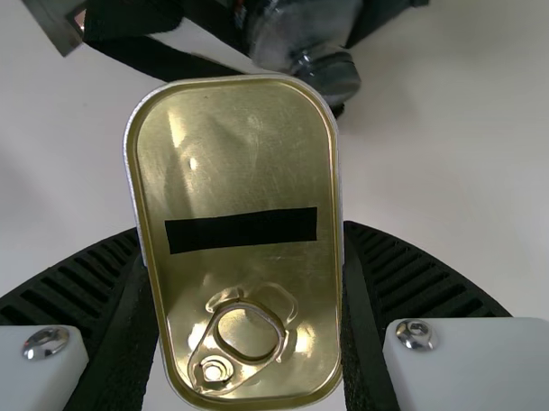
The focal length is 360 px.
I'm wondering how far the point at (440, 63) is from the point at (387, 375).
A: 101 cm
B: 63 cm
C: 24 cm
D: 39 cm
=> C: 24 cm
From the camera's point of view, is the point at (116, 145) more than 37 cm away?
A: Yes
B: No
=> B: No
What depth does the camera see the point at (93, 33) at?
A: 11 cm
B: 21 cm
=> B: 21 cm
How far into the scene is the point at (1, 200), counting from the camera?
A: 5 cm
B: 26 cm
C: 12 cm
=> B: 26 cm
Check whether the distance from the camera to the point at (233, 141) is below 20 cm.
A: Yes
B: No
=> A: Yes
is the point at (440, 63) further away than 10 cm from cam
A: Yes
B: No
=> A: Yes
